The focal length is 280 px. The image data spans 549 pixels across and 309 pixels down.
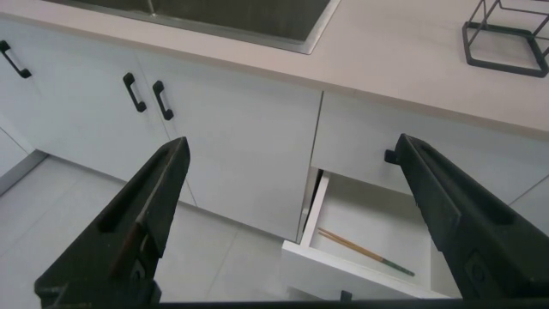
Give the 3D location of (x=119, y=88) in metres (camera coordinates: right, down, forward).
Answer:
(-0.311, -0.139, 0.561)

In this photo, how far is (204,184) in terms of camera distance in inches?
29.72

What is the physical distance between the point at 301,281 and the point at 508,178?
1.248 ft

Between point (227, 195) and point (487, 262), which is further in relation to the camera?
point (227, 195)

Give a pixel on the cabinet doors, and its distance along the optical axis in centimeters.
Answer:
[214, 129], 55.1 centimeters

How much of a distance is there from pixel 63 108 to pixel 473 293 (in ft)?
2.89

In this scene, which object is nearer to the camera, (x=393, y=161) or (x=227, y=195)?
(x=393, y=161)

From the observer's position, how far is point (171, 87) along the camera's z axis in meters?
0.50

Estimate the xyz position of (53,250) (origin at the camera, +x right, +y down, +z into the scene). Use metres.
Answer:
(-0.709, 0.302, 0.888)

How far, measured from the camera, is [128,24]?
18.63 inches

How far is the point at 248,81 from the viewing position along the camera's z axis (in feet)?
1.41

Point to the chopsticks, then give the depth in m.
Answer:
(364,251), 0.607 m

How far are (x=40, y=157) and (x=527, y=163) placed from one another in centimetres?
143.9

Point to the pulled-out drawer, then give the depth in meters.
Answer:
(377, 224), 0.655 meters

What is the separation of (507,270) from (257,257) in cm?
85.9

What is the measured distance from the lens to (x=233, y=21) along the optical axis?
2.526 feet

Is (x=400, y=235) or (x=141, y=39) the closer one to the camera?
(x=141, y=39)

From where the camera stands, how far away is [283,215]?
0.73 m

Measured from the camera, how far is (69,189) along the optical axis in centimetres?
101.3

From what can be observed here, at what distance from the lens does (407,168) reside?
11.8 cm
